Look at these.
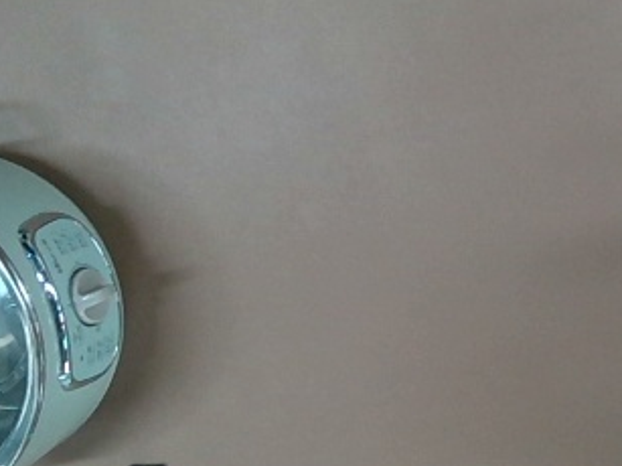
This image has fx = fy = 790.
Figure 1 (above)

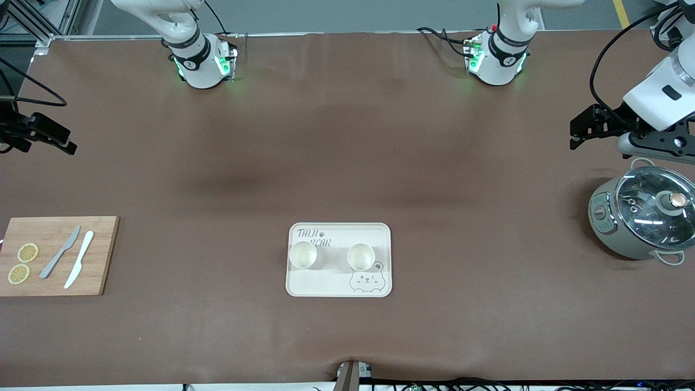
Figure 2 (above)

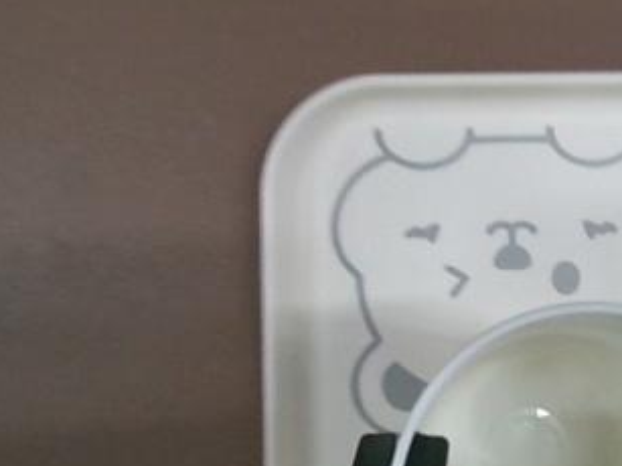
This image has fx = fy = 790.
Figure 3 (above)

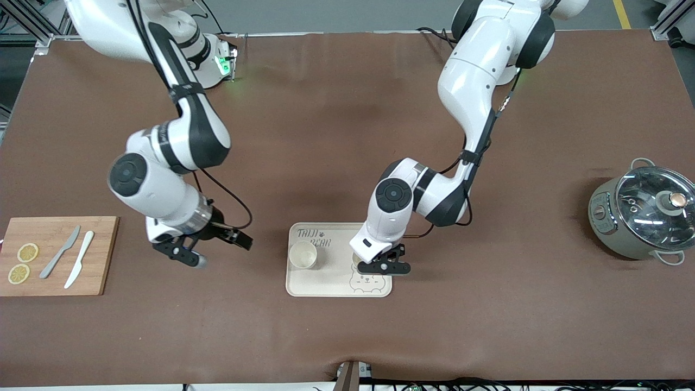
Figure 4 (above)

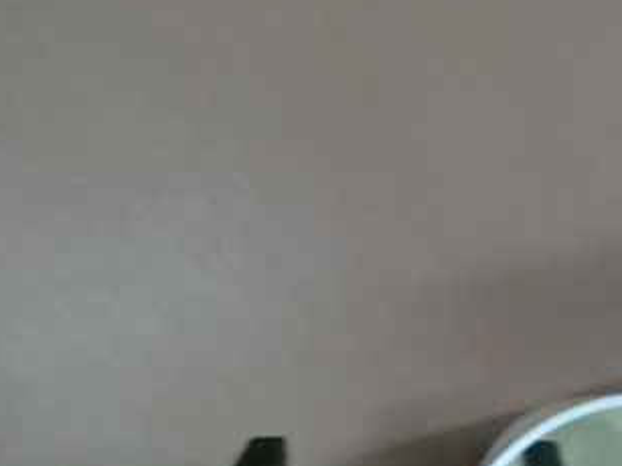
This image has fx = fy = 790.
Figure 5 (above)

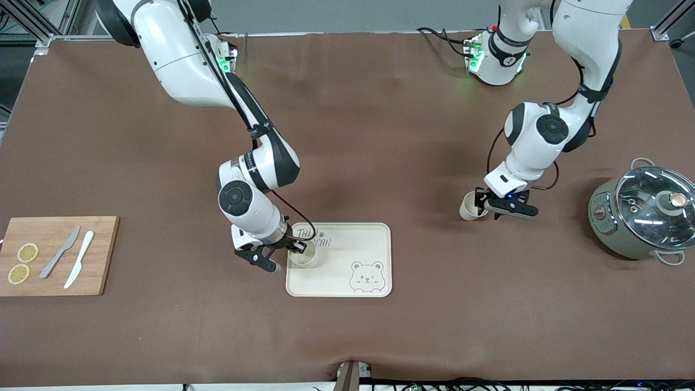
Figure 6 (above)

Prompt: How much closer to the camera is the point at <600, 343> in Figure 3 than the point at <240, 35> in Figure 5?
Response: 42 millimetres

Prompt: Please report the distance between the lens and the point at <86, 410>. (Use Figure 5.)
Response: around 231 millimetres

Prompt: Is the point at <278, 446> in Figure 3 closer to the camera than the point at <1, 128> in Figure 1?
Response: yes

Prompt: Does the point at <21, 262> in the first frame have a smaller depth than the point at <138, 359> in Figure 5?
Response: no

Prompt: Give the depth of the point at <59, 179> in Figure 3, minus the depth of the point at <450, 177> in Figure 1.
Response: -351 millimetres

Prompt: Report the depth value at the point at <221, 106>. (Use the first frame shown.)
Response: around 622 millimetres

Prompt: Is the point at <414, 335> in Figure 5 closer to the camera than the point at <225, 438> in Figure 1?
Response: yes

